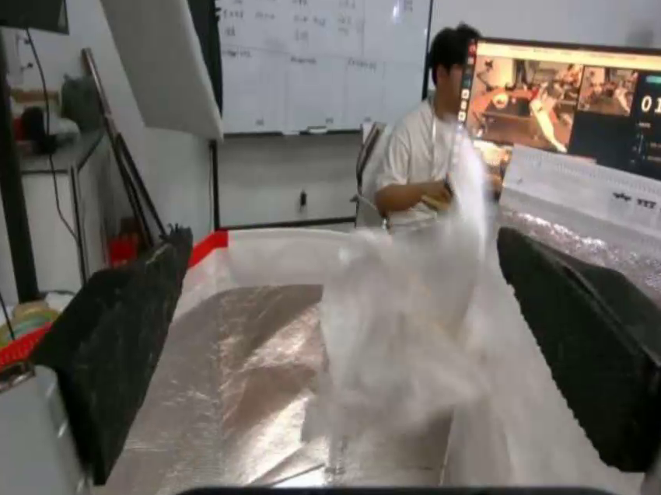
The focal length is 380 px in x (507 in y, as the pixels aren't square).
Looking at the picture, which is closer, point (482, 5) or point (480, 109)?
point (480, 109)

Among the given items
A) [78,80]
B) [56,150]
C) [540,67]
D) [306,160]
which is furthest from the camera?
[306,160]

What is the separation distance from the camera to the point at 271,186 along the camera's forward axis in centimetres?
290.9

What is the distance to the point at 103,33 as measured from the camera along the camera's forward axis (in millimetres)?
2282

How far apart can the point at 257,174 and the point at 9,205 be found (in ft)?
6.131

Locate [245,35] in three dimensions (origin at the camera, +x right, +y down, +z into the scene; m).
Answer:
(-0.553, -1.031, 2.415)

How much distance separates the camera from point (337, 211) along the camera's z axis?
10.461 ft

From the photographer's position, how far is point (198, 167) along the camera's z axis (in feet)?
8.825

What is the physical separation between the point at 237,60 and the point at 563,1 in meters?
2.948

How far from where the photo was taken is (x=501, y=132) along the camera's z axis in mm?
1190

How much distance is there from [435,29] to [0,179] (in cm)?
289.1

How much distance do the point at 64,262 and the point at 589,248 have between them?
1840mm

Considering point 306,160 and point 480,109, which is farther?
point 306,160

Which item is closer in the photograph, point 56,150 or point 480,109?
point 480,109

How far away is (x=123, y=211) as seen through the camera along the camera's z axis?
8.547ft

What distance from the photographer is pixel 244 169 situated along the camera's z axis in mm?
2790

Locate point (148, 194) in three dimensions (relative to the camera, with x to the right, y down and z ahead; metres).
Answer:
(-1.238, -0.270, 2.525)

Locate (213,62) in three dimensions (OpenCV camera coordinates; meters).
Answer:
(-0.471, -0.559, 1.498)

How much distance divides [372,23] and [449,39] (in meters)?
1.099

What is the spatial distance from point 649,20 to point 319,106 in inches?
140.90

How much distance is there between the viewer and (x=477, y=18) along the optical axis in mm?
3115

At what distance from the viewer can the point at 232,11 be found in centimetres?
234.3

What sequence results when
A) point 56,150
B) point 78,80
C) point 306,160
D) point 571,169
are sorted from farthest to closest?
point 306,160
point 78,80
point 56,150
point 571,169
